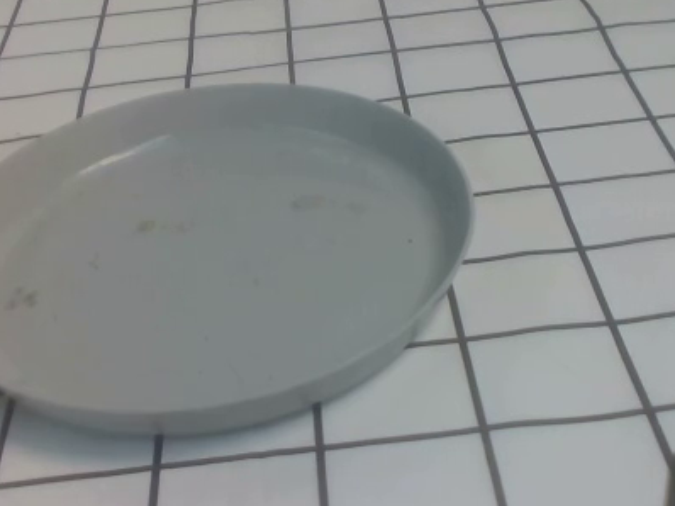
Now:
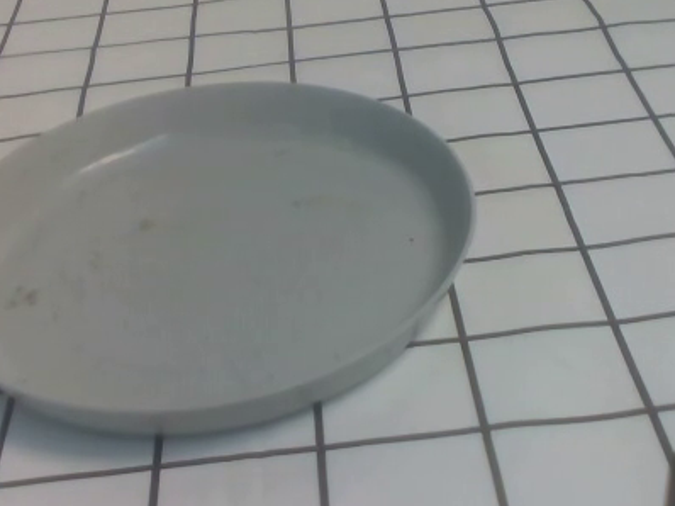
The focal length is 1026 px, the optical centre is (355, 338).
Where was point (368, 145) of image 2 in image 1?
[367, 146]
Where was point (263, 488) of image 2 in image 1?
[263, 488]
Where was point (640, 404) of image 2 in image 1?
[638, 405]
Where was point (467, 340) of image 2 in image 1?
[466, 341]
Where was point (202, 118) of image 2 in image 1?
[202, 119]
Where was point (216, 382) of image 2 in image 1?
[215, 383]
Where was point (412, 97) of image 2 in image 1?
[411, 98]
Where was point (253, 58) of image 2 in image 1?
[252, 59]
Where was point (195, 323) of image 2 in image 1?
[195, 324]
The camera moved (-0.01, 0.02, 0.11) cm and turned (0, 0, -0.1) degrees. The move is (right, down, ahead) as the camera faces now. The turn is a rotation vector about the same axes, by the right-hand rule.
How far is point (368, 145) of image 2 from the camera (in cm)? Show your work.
In image 1: (367, 146)
Lens distortion: small
With the camera's turn undone = (367, 146) rotated by (0, 0, 0.1) degrees = (367, 146)
Parallax in x = 367 - 368 = -1 px, too small to triangulate
Depth ≈ 40.8 cm
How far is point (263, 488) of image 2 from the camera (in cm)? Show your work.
In image 1: (263, 488)
Lens distortion: small
With the camera's turn undone = (263, 488) rotated by (0, 0, 0.1) degrees = (263, 488)
Parallax in x = 263 - 263 = 0 px, too small to triangulate
Depth ≈ 29.0 cm
